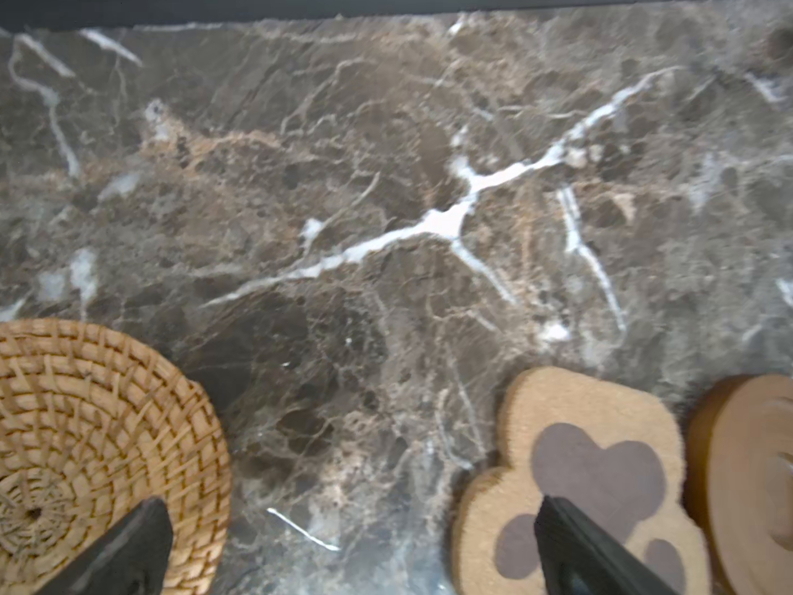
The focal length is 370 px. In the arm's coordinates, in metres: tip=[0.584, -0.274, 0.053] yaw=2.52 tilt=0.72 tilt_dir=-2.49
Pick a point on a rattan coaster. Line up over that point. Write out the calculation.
Rattan coaster: at (4, 445)
Going straight down, the gripper lands at: (326, 491)
Offset right in the picture ≈ -0.092 m
Offset up in the picture ≈ 0.017 m
Picture right, in the arm's axes = (cos(yaw), sin(yaw)) = (cos(2.52), sin(2.52)) = (-0.813, 0.582)
Picture up, in the arm's axes = (-sin(yaw), cos(yaw)) = (-0.582, -0.813)
Move = offset right × picture right + offset up × picture up = -0.092 × (-0.813, 0.582) + 0.017 × (-0.582, -0.813) = (0.065, -0.067) m
Target = tip + move = (0.584, -0.274) + (0.065, -0.067) = (0.649, -0.341) m
Distance to move = √(0.065² + (-0.067)²) = 0.093 m
Lined up before the move (within 0.02 m)? 0.093 ≥ 0.02, so no
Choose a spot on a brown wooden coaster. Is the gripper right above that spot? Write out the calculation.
Brown wooden coaster: at (777, 498)
Going straight down, the gripper lands at: (326, 491)
Offset right in the picture ≈ 0.216 m
Offset up in the picture ≈ -0.015 m
Picture right, in the arm's axes = (cos(yaw), sin(yaw)) = (cos(2.52), sin(2.52)) = (-0.813, 0.582)
Picture up, in the arm's axes = (-sin(yaw), cos(yaw)) = (-0.582, -0.813)
Move = offset right × picture right + offset up × picture up = 0.216 × (-0.813, 0.582) + (-0.015) × (-0.582, -0.813) = (-0.167, 0.138) m
Target = tip + move = (0.584, -0.274) + (-0.167, 0.138) = (0.417, -0.136) m
Distance to move = √((-0.167)² + 0.138²) = 0.217 m
Lined up (within 0.02 m)? 0.217 ≥ 0.02, so no
